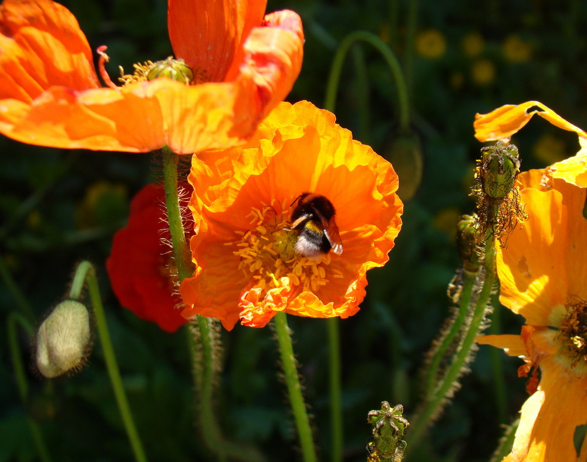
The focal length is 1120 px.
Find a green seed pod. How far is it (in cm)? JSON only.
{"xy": [63, 339], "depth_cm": 32.8}
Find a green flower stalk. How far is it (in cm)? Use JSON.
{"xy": [473, 278], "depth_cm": 32.5}
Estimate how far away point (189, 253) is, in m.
0.313
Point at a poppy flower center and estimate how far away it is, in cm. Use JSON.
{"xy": [277, 253], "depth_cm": 34.0}
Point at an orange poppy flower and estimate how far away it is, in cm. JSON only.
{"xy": [266, 224], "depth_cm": 34.9}
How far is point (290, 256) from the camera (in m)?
0.341
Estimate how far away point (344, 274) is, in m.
0.338
